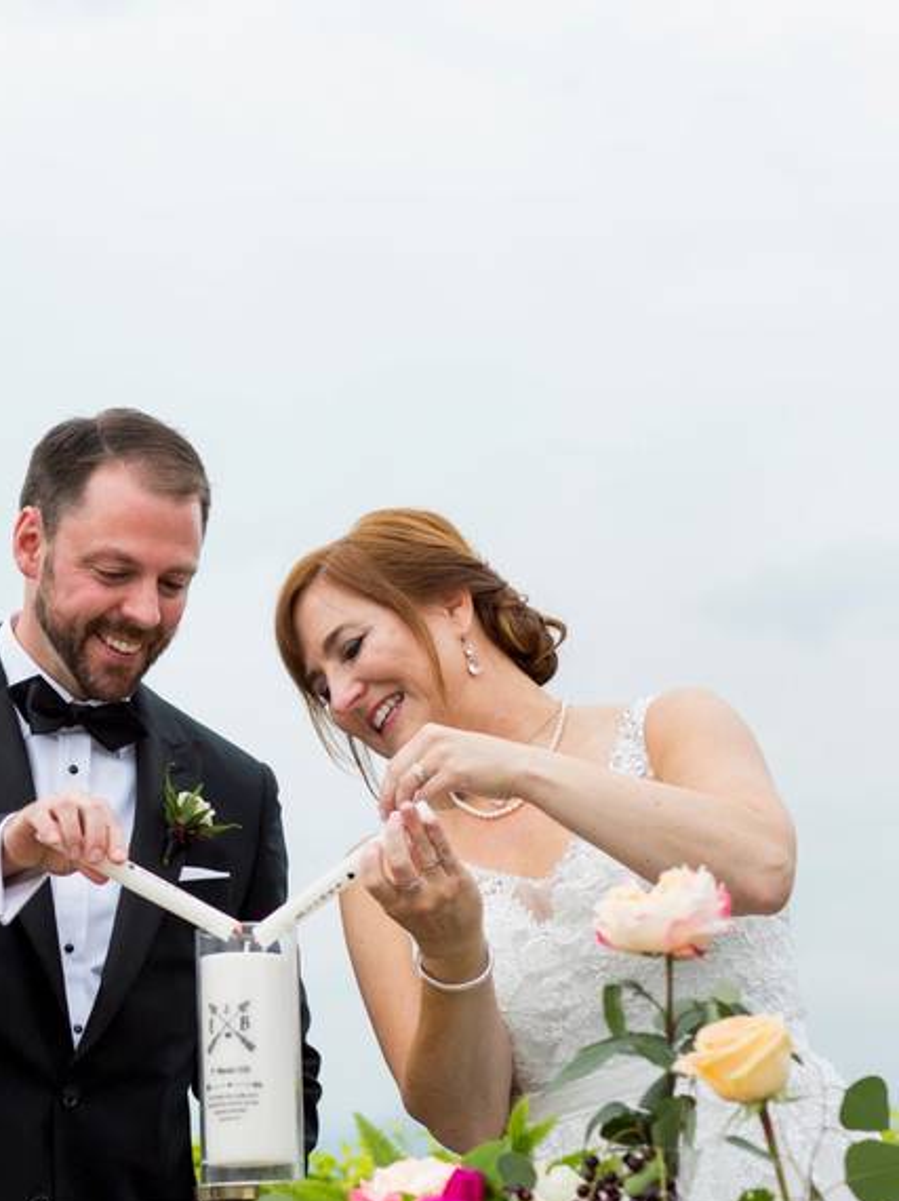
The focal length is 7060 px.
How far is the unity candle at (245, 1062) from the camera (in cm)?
705.9
